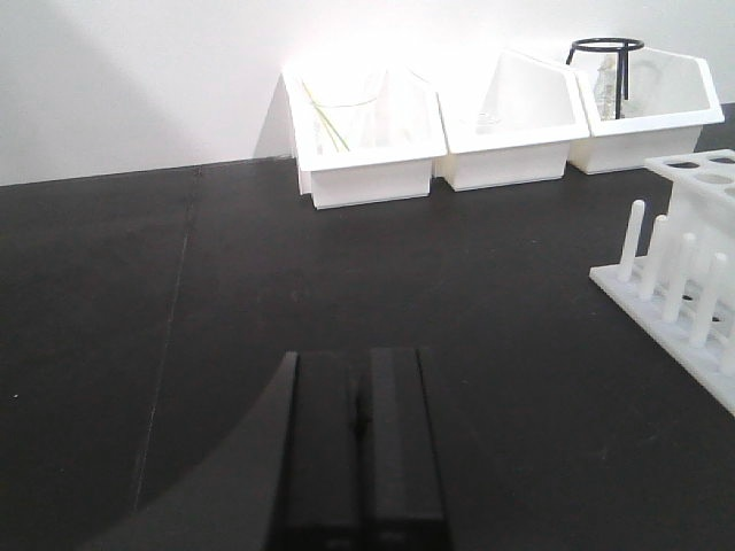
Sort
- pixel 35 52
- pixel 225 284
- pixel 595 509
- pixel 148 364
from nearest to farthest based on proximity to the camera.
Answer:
pixel 595 509 → pixel 148 364 → pixel 225 284 → pixel 35 52

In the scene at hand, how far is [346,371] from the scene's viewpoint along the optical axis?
104 mm

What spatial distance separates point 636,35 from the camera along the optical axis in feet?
2.69

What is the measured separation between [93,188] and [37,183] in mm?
97

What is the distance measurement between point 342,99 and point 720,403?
0.58 m

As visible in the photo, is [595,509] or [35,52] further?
[35,52]

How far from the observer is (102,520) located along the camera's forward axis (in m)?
0.29

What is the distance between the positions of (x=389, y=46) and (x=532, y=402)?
564 mm

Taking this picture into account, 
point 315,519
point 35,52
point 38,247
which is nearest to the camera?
point 315,519

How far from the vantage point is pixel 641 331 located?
40.2cm

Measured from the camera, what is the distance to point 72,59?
0.71m

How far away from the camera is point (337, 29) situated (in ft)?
2.46

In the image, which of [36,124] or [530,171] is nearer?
[530,171]

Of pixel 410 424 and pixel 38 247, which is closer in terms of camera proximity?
pixel 410 424

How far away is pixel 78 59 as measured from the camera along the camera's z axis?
28.16 inches

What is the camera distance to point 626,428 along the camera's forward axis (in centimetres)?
32.5

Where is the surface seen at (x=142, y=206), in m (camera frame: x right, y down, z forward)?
(-0.249, -0.052, 0.670)

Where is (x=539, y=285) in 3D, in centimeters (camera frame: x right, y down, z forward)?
(15.1, 2.8, 46.4)

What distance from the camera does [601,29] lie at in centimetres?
80.8

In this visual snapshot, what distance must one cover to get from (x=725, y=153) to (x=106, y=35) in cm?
67.9

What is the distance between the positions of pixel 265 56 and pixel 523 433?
0.60m

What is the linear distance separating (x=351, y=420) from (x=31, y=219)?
2.212 ft

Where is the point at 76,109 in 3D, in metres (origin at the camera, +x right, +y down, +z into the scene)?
(-0.360, -0.183, 0.741)
